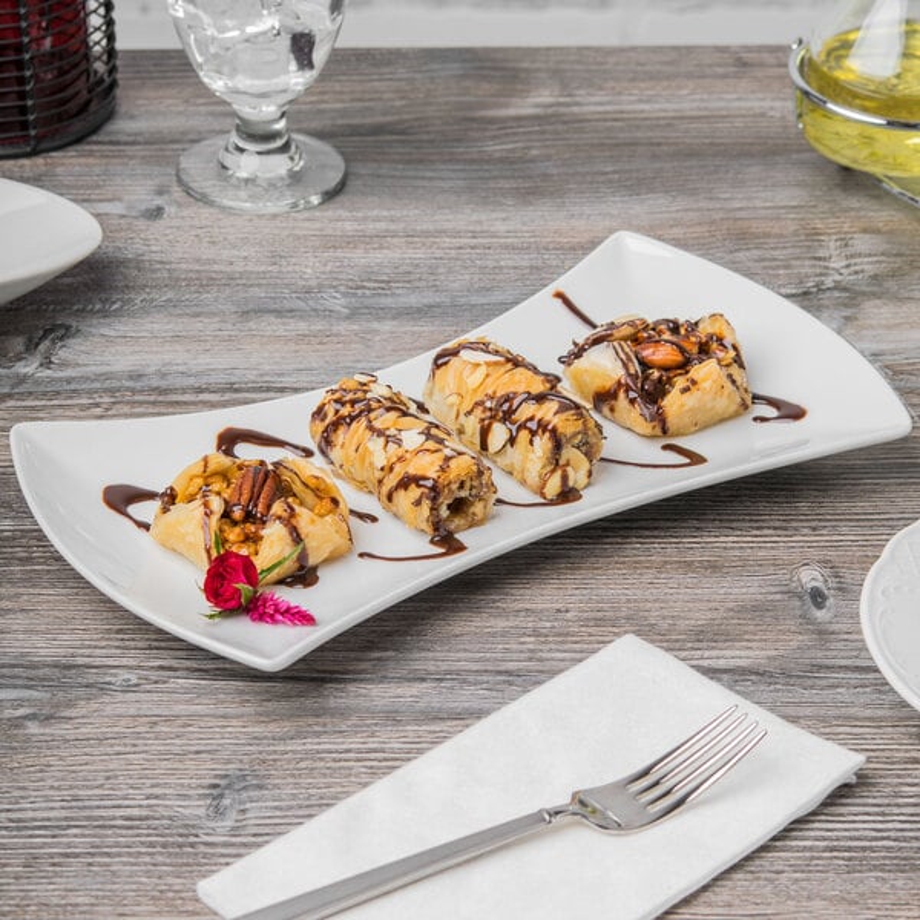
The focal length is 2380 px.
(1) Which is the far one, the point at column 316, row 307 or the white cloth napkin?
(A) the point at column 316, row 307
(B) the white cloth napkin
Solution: A
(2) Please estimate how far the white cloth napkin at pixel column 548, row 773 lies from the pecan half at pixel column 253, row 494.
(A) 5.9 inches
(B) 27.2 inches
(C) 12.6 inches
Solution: A
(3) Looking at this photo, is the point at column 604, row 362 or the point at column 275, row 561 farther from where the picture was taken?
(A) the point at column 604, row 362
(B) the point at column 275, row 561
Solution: A
